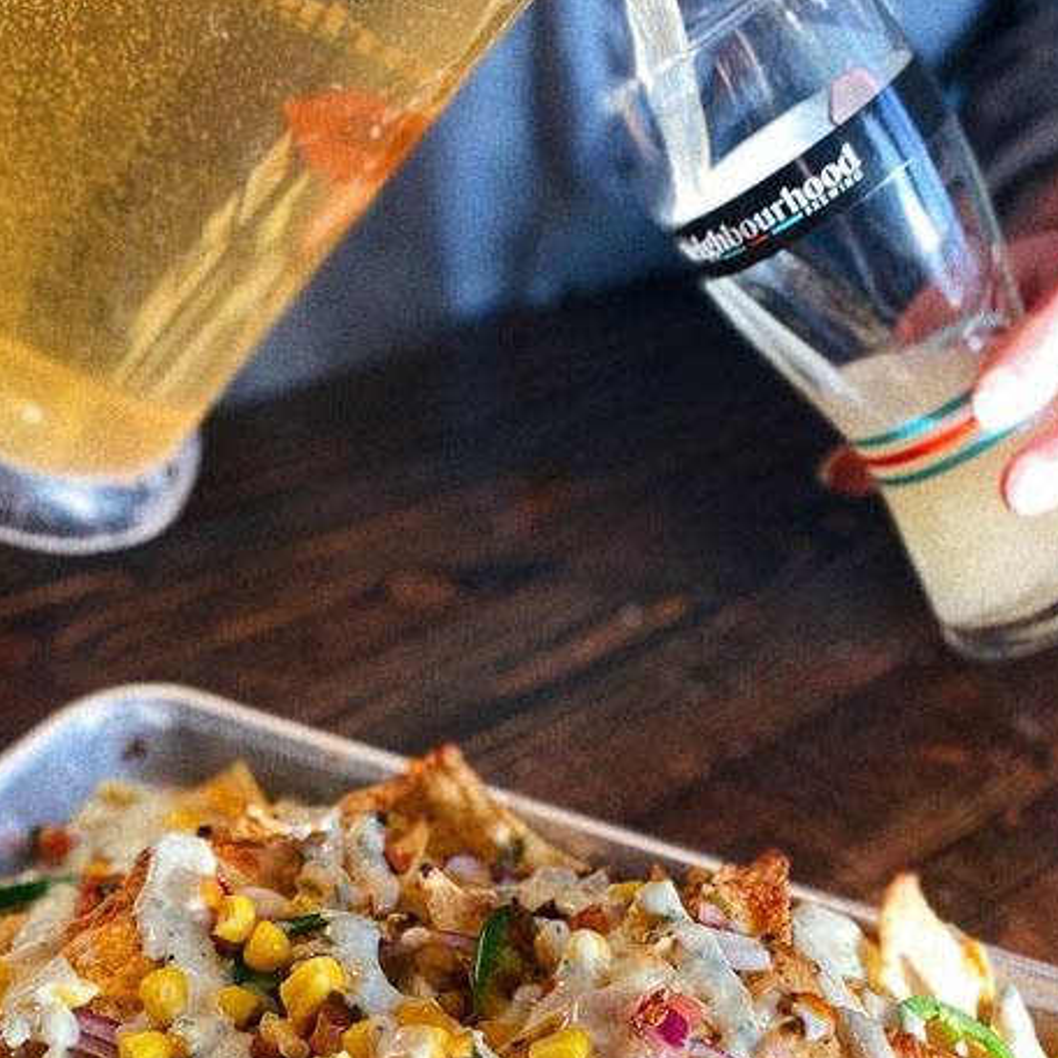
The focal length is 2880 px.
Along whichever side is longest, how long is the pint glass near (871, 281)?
14.8 cm.
